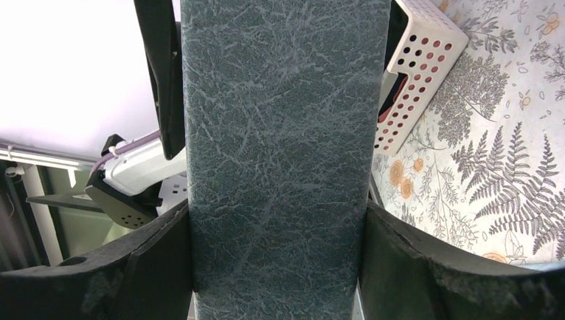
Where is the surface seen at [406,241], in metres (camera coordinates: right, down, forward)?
(0.033, 0.022, 0.086)

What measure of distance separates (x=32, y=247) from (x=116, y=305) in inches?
144.37

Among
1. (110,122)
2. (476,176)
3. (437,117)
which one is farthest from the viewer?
(110,122)

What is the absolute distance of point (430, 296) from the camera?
0.064 meters

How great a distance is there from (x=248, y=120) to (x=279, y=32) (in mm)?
29

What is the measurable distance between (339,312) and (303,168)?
57 mm

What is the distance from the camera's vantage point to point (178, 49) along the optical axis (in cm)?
18.1

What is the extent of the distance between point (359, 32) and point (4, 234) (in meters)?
3.368

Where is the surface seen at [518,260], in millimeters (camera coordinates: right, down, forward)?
(198, 84, 267)

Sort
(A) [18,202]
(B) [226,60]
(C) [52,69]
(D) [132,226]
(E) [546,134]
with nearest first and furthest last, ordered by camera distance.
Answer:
(B) [226,60]
(E) [546,134]
(D) [132,226]
(C) [52,69]
(A) [18,202]

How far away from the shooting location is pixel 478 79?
350 mm

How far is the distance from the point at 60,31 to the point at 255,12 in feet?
2.463

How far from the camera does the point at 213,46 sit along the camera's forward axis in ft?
0.321

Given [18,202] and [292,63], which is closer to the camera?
[292,63]

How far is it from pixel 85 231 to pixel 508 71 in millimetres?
3551

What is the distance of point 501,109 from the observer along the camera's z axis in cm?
31.1

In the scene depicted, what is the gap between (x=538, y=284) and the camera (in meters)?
0.041

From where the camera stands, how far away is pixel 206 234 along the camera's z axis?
11.2 centimetres

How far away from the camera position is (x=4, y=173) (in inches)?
93.90

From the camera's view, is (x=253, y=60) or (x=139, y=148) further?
(x=139, y=148)

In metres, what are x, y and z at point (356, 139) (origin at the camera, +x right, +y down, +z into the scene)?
(0.025, -0.007, 0.107)

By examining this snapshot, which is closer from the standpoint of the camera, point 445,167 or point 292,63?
point 292,63

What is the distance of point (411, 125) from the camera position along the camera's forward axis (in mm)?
452
